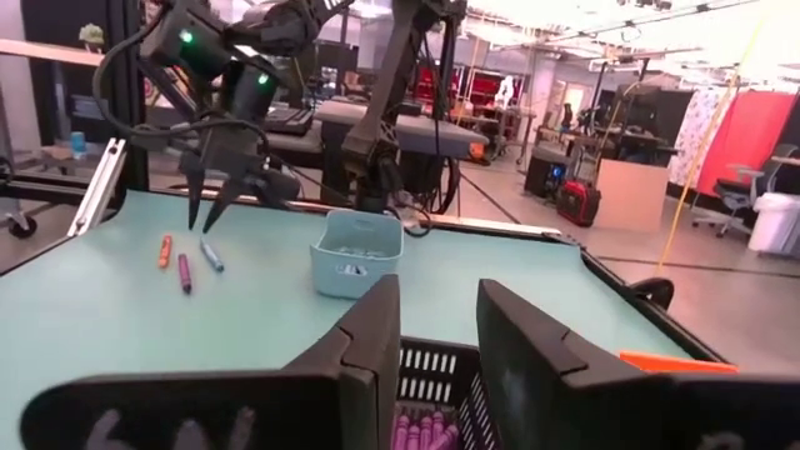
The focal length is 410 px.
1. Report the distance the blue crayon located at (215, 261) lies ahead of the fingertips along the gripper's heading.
~34.2 cm
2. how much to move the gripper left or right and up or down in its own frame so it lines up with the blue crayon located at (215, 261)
left by 23.7 cm; down by 15.3 cm
